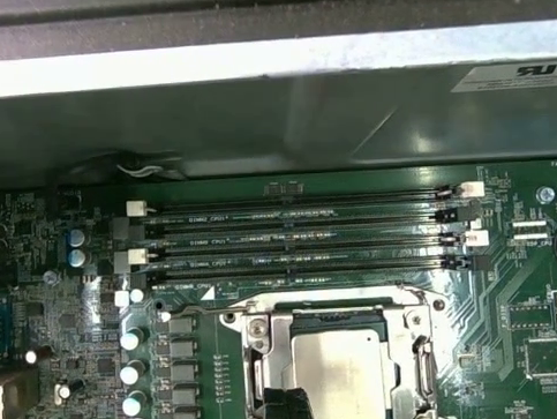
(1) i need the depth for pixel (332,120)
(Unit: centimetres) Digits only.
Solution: 13.4
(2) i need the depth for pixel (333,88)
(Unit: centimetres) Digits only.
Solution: 10.6
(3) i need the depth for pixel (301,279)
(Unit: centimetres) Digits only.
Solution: 20.7
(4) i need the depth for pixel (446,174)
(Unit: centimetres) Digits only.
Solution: 21.2
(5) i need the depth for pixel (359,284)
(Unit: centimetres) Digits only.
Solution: 20.7
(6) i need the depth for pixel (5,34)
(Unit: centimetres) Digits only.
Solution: 6.2
